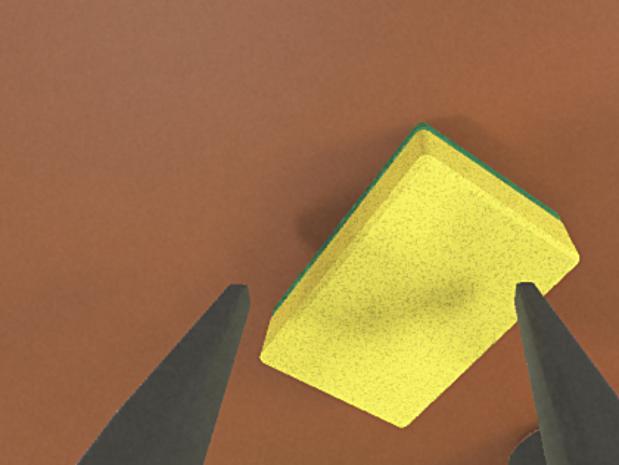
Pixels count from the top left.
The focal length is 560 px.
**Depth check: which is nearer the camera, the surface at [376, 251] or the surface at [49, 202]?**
surface at [376, 251]

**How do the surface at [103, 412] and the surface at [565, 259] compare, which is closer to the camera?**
surface at [565, 259]

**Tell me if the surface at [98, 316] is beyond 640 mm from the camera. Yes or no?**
No.

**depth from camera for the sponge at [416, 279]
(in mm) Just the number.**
190

